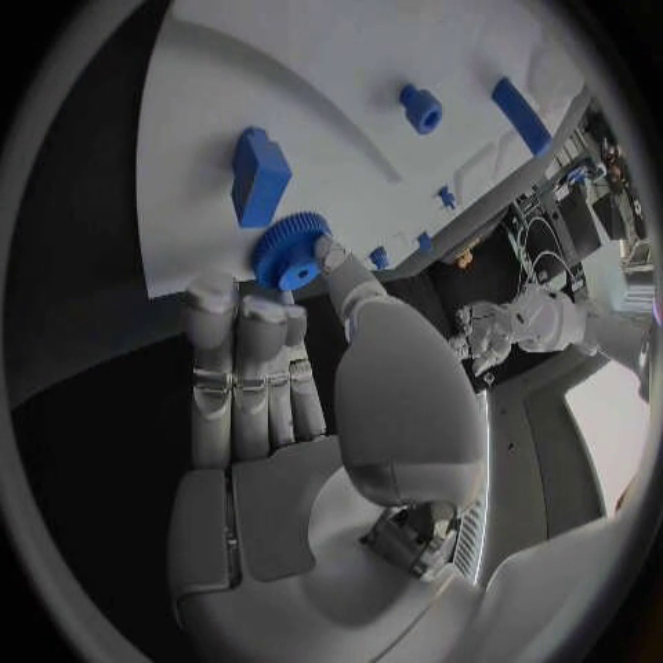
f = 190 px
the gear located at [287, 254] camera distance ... 113mm
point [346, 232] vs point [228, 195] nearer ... Point [228, 195]
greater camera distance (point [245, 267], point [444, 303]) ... Point [444, 303]
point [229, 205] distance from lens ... 75mm
